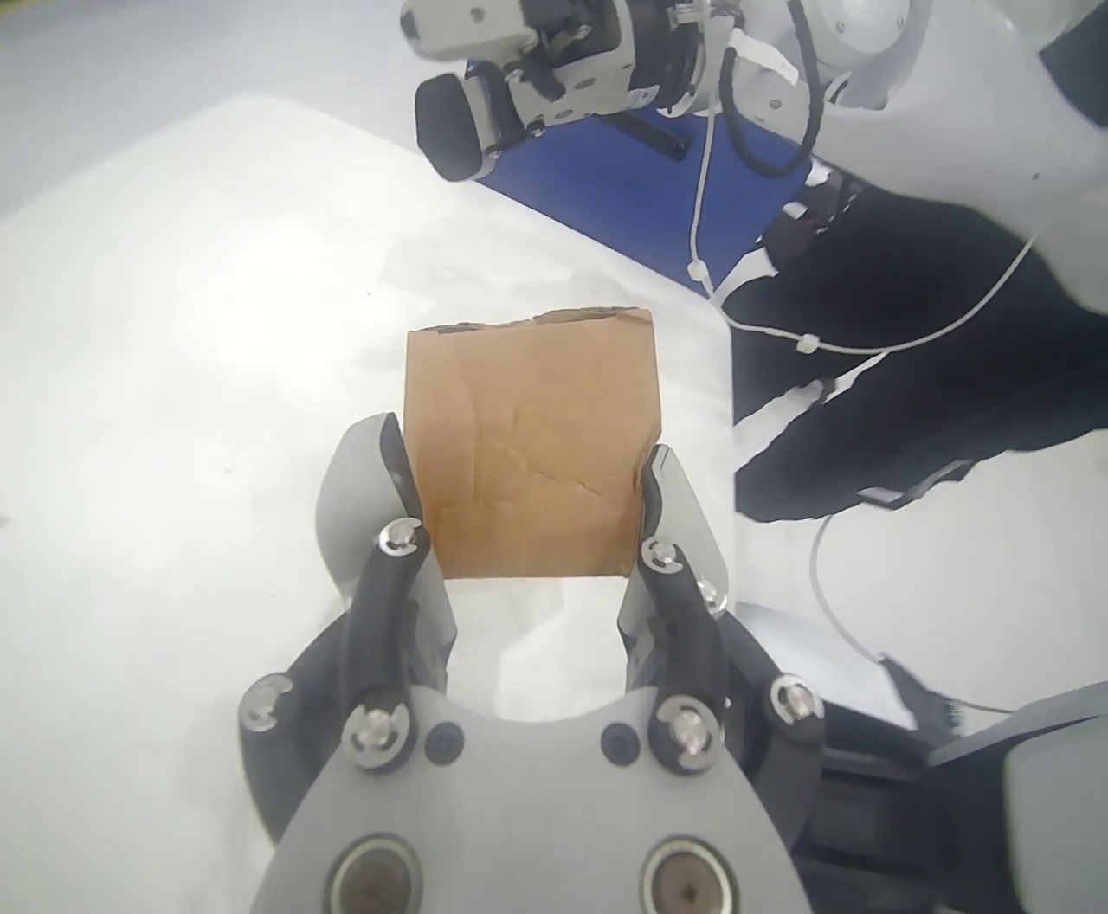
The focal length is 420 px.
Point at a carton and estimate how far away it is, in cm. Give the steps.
Position in the image: (527, 434)
Endpoints: (527, 320), (540, 577)
Apparent size = √((540 − 527)² + (577 − 320)²) = 257 px
Physical size ≈ 8.0 cm
Depth = focal length × physical size ÷ apparent size = 420 × 8.0 ÷ 257 = 13.1 cm
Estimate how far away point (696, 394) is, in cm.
39.4
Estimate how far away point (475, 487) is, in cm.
12.5
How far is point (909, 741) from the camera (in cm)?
61.7
